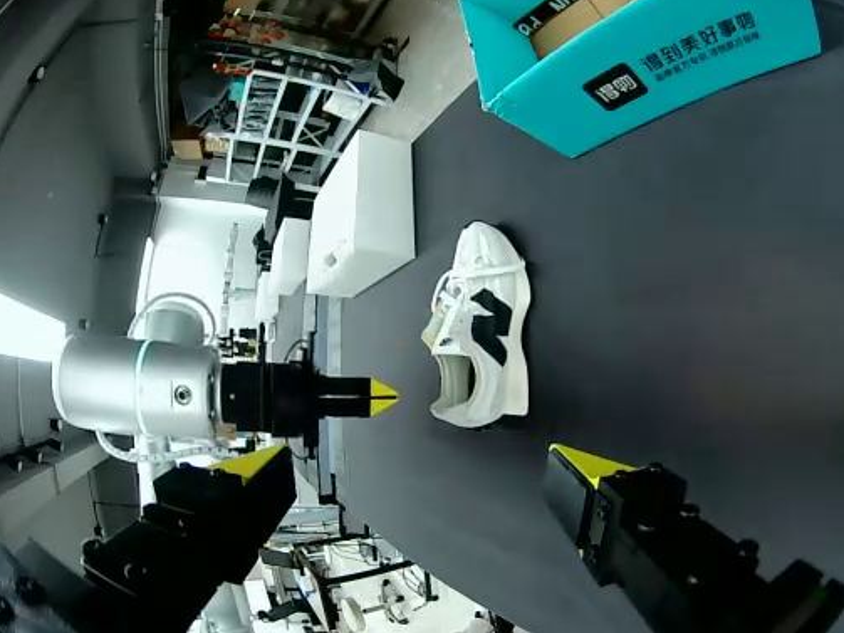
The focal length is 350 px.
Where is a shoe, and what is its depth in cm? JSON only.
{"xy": [480, 304], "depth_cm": 44.8}
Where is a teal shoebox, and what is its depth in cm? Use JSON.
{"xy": [566, 94], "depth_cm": 28.2}
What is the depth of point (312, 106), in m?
3.539
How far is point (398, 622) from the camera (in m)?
2.117
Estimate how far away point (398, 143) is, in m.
0.764
